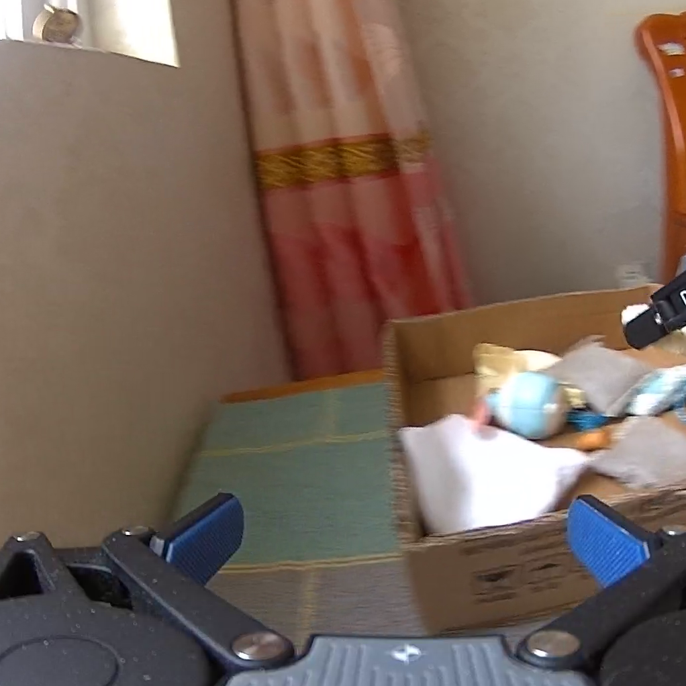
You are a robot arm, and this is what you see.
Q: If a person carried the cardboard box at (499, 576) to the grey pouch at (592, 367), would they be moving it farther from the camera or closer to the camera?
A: farther
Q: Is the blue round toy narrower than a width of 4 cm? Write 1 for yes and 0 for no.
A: 0
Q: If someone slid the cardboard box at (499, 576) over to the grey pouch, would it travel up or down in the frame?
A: up
